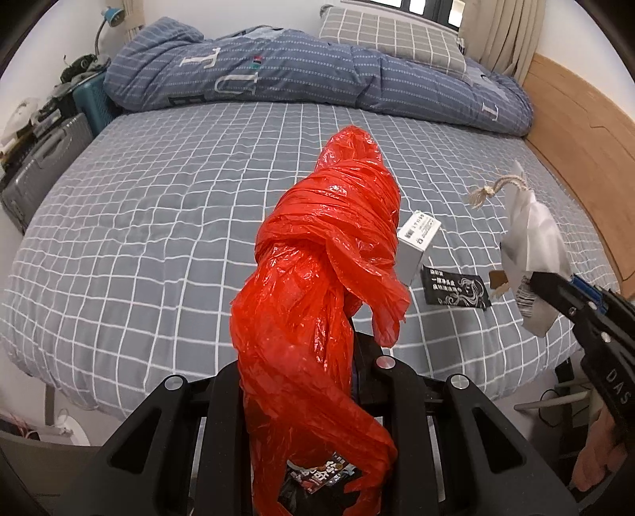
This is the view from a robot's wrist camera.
Please tell me the depth of point 328,206 as seen from the camera.

approximately 3.5 in

Would point 174,178 be farther from the viewpoint than point 133,305?

yes

Looking at this photo, what's the depth of point 299,283?

approximately 3.0 in

Which has more distance from the camera: point 238,261 or point 169,335?

point 238,261

How far from the camera would you say point 142,344 is?

approximately 9.0 in

